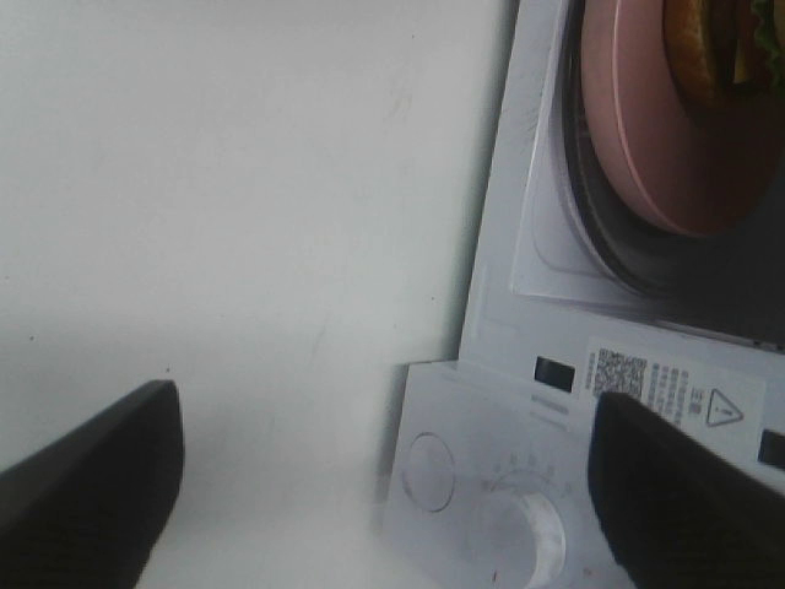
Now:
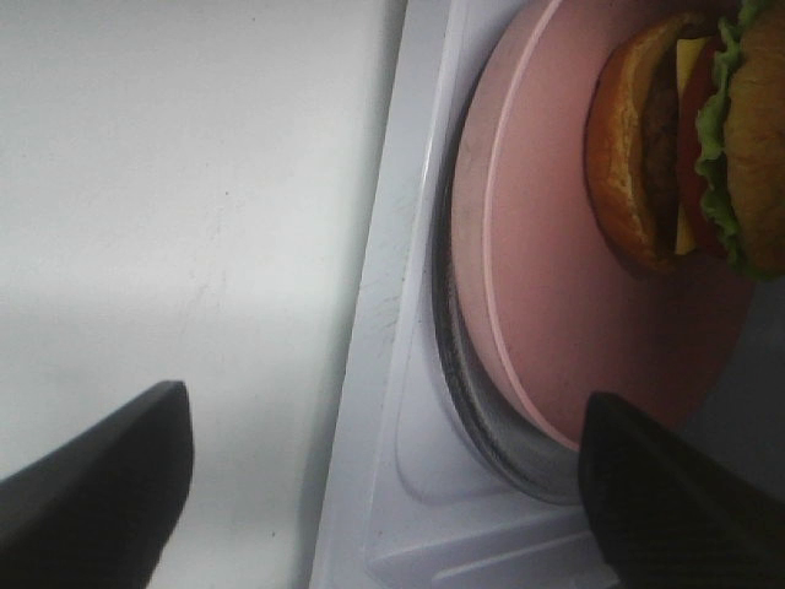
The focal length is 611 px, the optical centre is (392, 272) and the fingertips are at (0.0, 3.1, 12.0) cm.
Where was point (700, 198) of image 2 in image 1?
[754, 31]
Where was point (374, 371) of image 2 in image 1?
[517, 164]
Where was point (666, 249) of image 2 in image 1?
[724, 88]
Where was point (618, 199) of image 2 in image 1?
[691, 45]
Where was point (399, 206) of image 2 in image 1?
[535, 45]
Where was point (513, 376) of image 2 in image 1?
[628, 154]
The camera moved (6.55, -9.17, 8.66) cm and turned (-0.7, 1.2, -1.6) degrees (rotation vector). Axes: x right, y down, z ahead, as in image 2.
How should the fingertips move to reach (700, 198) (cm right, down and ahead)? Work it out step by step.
Match in image 1: (754, 31)
Lens distortion: small
With the camera's turn undone = (754, 31) rotated by (0.7, -1.2, 1.6) degrees = (745, 35)
Parallax in y = 35 - 198 = -163 px
Pixels from centre = 35 - 272 = -237 px
Depth = (focal length * move down - pixels from centre * move ahead) / parallax = (611 * (-9.17) - (-237) * 8.66) / (-163) = (-5602.87 - (-2052.42)) / (-163) = -3550.45 / (-163) = 21.8 cm
Right of the camera = (x - centre x) * depth / focal length = (700 - 392) * 21.8 / 611 = 11.0 cm
Down from the camera = (y - centre y) * depth / focal length = (198 - 272) * 21.8 / 611 = -2.6 cm
Offset = (right, down, depth) - fingertips = (11.0, -2.6, 21.8) - (0.0, 3.1, 12.0) = (11.0, -5.7, 9.8) cm
Between the fingers? no
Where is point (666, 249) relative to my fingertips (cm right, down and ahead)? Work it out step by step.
Match in image 1: (724, 88)
Lens distortion: small
With the camera's turn undone = (724, 88) rotated by (0.7, -1.2, 1.6) degrees = (714, 91)
Parallax in y = 91 - 249 = -158 px
Pixels from centre = 91 - 272 = -181 px
Depth = (focal length * move down - pixels from centre * move ahead) / parallax = (611 * (-9.17) - (-181) * 8.66) / (-158) = (-5602.87 - (-1567.46)) / (-158) = -4035.41 / (-158) = 25.5 cm
Right of the camera = (x - centre x) * depth / focal length = (666 - 392) * 25.5 / 611 = 11.4 cm
Down from the camera = (y - centre y) * depth / focal length = (249 - 272) * 25.5 / 611 = -1.0 cm
Offset = (right, down, depth) - fingertips = (11.4, -1.0, 25.5) - (0.0, 3.1, 12.0) = (11.4, -4.1, 13.5) cm
Between the fingers? no
